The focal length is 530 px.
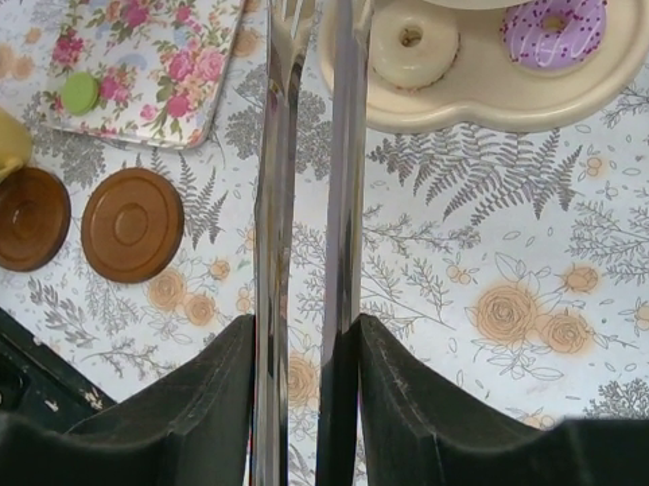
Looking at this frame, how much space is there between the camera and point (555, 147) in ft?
1.283

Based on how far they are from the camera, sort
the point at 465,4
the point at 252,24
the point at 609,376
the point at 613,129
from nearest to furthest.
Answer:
the point at 465,4, the point at 609,376, the point at 613,129, the point at 252,24

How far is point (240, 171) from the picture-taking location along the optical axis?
18.62 inches

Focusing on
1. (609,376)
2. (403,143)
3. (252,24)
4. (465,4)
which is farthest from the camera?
(252,24)

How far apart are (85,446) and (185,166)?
18.66 inches

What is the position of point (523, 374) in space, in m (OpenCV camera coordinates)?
(0.139, 0.093, 0.371)

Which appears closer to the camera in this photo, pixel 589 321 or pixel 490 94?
pixel 589 321

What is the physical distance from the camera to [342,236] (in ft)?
0.473

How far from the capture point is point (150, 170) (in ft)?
1.660

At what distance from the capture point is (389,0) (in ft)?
1.427

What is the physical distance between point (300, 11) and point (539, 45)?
275 millimetres

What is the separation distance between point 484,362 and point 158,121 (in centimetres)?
36.5

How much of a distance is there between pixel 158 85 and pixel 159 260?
17.5 centimetres

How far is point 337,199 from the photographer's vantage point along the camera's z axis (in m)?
0.148

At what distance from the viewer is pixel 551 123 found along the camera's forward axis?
387 mm

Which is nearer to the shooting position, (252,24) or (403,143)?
(403,143)

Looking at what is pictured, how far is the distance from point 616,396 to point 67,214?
0.502m

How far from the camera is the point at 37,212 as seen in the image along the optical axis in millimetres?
535

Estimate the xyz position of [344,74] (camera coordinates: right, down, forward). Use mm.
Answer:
(6, -50, 160)

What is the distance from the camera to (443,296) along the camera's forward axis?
1.306ft

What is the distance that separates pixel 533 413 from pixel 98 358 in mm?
379

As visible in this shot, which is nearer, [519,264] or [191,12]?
[519,264]

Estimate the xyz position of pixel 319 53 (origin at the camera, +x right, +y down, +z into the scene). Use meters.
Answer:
(-0.004, -0.162, 0.456)
